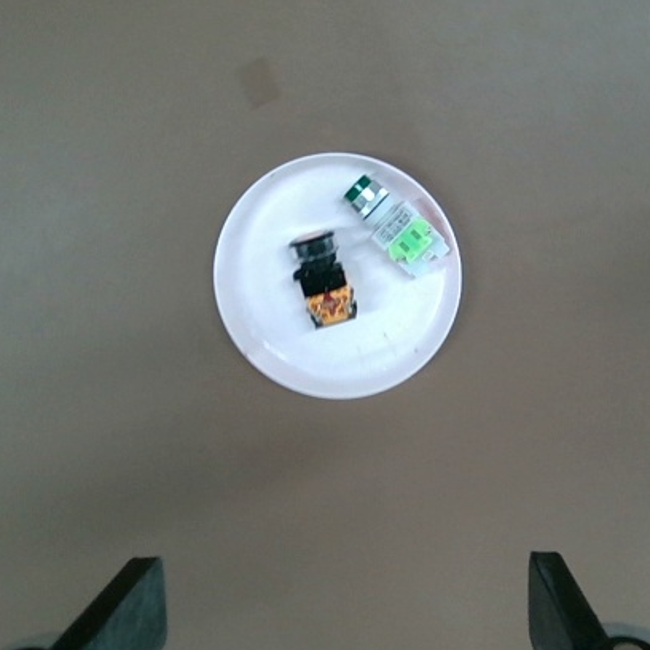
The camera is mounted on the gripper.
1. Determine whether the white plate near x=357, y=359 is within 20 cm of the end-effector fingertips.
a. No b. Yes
a
